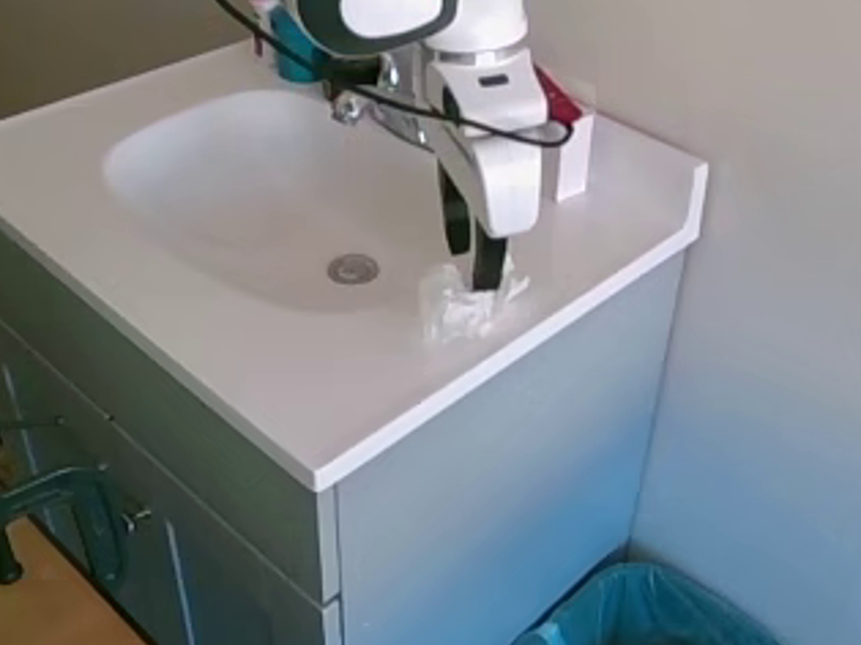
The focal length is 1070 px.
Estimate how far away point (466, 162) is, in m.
0.805
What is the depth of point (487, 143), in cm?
75.4
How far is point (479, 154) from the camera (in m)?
0.751
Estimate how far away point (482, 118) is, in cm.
74.1
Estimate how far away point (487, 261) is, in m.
0.846
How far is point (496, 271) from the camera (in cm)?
85.7
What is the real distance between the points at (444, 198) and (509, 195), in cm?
16.3
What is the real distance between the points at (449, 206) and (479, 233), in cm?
9.9
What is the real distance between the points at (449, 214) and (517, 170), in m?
0.176
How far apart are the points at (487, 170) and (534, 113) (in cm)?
5.2
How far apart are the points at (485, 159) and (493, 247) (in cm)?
10.4
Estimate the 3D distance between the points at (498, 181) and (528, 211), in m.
0.035
